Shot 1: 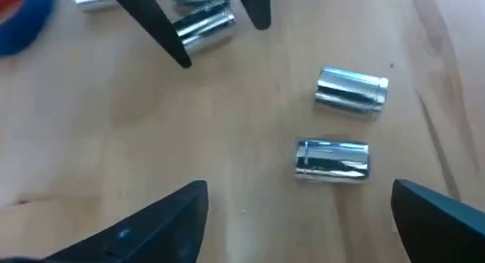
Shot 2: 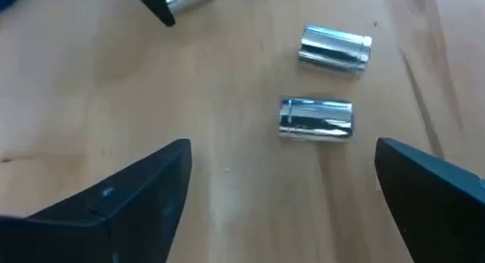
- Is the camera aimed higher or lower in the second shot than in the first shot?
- Lower.
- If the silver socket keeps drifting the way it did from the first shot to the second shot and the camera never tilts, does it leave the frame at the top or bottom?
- Top.
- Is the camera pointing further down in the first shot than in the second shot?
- No.
